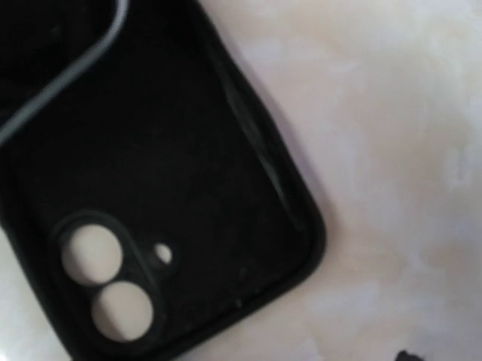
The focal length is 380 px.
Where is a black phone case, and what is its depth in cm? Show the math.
Position in the image: (160, 147)
Endpoints: (17, 255), (268, 114)
Size in the image = sqrt((268 - 17)^2 + (255 - 114)^2) = 288 px
True size: about 8.4 cm
Distance from the camera = focal length * true size / size in the image = 380 * 8.4 / 288 = 11.1 cm
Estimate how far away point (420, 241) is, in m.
0.117
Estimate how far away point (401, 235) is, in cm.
11.7
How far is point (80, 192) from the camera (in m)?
0.102
